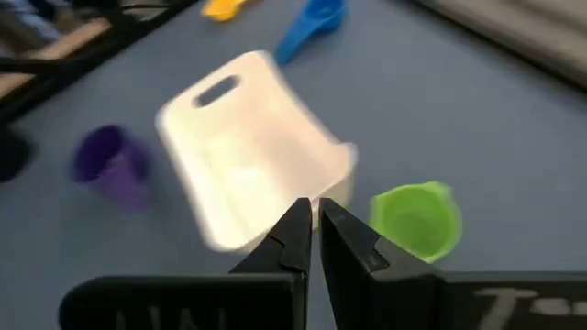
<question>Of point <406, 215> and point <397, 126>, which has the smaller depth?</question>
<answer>point <406, 215></answer>
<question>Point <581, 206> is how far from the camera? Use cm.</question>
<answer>25cm</answer>
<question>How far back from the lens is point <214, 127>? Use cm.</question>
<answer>36cm</answer>
